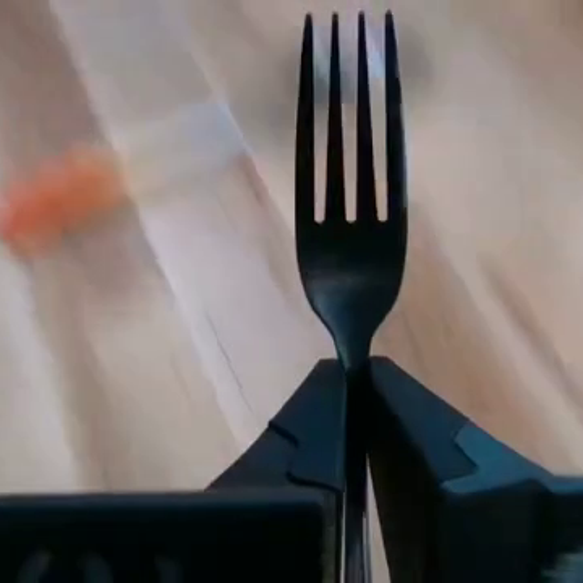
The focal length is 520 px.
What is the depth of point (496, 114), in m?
0.184
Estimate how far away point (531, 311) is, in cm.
15.3
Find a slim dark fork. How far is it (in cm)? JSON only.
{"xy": [350, 250], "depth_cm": 10.5}
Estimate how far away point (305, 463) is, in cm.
6.3
